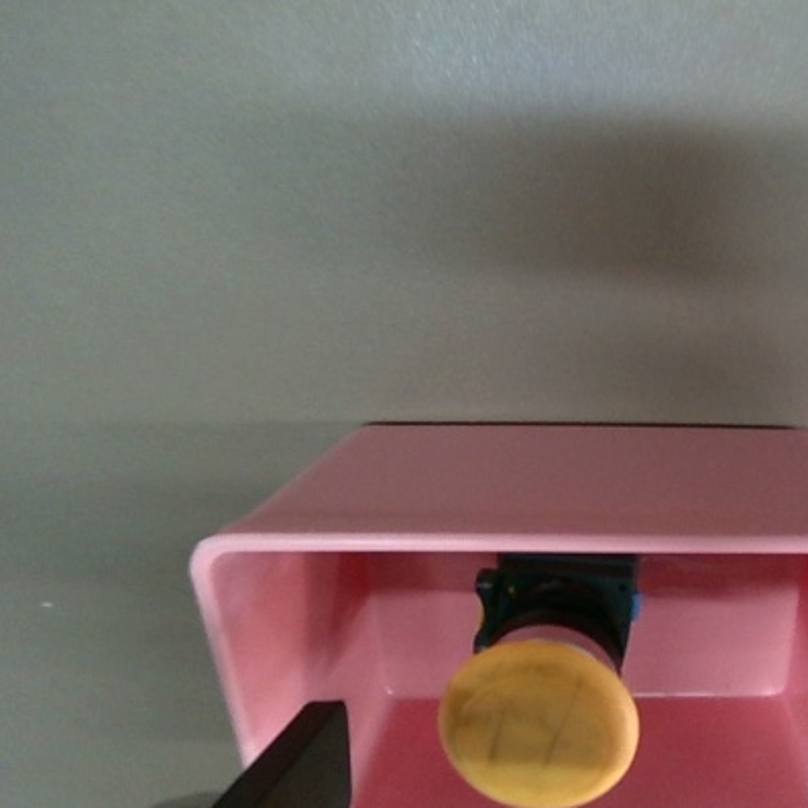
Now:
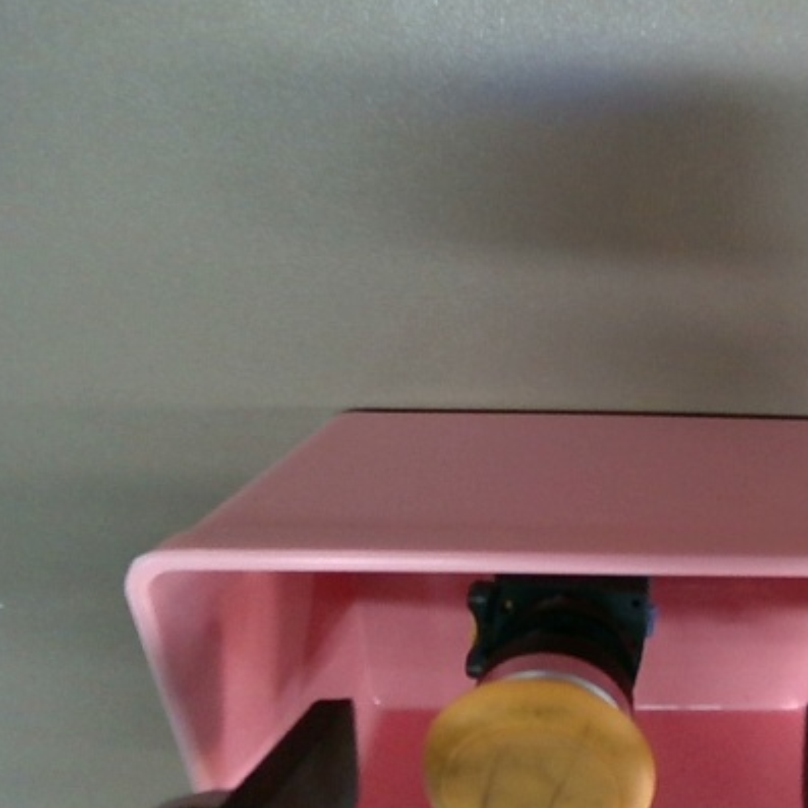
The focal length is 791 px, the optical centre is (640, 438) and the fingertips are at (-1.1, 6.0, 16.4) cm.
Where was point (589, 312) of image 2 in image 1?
[581, 334]
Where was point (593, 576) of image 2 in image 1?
[587, 555]
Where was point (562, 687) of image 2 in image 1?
[559, 648]
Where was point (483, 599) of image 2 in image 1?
[489, 584]
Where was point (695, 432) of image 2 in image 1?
[675, 439]
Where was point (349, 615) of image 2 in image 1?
[366, 608]
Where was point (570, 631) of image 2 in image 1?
[566, 609]
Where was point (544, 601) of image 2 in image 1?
[542, 585]
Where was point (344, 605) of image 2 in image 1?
[363, 598]
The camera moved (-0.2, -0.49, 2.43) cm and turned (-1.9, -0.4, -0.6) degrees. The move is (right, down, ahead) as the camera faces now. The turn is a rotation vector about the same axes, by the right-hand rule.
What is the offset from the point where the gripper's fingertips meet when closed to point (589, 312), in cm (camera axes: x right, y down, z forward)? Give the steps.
In image 1: (581, 334)
Lens distortion: small
With the camera's turn undone = (581, 334) rotated by (1.9, 0.4, 0.6) degrees = (588, 307)
Shift in y = 307 - 312 = -5 px, too small to triangulate
Depth: about 17.8 cm
Right of the camera = (x - centre x) * depth / focal length = (589 - 640) * 17.8 / 791 = -1.1 cm
Down from the camera = (y - centre y) * depth / focal length = (312 - 438) * 17.8 / 791 = -2.8 cm
From the fingertips = (right, down, depth) - fingertips = (-1.1, -2.8, 17.8) - (-1.1, 6.0, 16.4) = (0.0, -8.8, 1.4) cm
Between the fingers? no
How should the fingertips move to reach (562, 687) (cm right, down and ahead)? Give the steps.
In image 1: (559, 648)
Lens distortion: small
With the camera's turn undone = (559, 648) rotated by (1.9, 0.4, 0.6) degrees = (563, 619)
Shift in y = 619 - 687 = -68 px
Pixels from centre = 619 - 438 = 181 px
Depth = (focal length * move down - pixels from centre * move ahead) / shift = (791 * (-0.49) - 181 * 2.43) / (-68) = (-387.59 - 439.83) / (-68) = -827.42 / (-68) = 12.2 cm
Right of the camera = (x - centre x) * depth / focal length = (562 - 640) * 12.2 / 791 = -1.2 cm
Down from the camera = (y - centre y) * depth / focal length = (687 - 438) * 12.2 / 791 = 3.8 cm
From the fingertips = (right, down, depth) - fingertips = (-1.2, 3.8, 12.2) - (-1.1, 6.0, 16.4) = (-0.1, -2.2, -4.2) cm
Between the fingers? no
